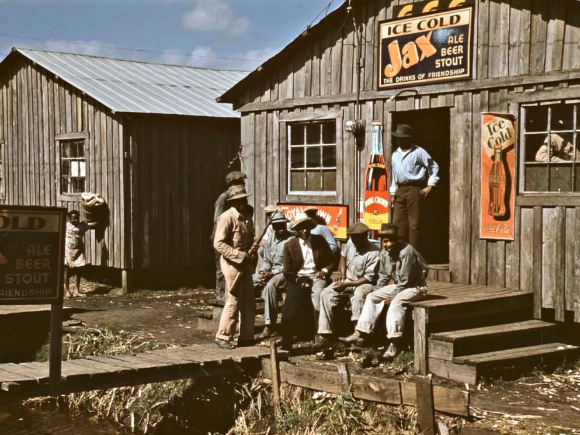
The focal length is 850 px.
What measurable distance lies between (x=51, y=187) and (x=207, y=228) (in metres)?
3.57

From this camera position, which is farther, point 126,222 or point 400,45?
point 126,222

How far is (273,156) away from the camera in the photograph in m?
14.2

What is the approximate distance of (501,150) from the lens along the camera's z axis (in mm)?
11011

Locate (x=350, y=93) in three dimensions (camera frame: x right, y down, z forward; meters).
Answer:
(0.91, -1.89, 12.95)

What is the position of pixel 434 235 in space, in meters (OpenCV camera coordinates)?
(2.25, 0.28, 13.30)

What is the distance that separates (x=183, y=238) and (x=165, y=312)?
3.41 metres

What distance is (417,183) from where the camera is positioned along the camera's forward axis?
38.8ft

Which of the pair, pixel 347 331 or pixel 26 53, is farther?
pixel 26 53

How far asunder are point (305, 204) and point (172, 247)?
4862 mm

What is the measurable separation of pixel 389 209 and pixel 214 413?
405 centimetres

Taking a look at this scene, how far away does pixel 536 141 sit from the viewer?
10.8 metres

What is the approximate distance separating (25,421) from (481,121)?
7101 mm

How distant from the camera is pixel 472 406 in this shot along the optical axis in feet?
27.1

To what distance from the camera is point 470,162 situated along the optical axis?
11410 mm

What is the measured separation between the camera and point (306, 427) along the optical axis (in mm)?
8585

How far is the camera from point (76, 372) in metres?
8.99

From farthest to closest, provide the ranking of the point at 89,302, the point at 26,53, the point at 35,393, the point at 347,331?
the point at 26,53 → the point at 89,302 → the point at 347,331 → the point at 35,393

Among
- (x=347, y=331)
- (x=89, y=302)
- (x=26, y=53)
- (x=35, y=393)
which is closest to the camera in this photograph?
(x=35, y=393)

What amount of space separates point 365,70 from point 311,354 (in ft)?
15.1

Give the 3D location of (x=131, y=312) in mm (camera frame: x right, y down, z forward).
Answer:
(-2690, 1608, 14529)

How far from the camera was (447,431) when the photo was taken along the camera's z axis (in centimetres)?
759
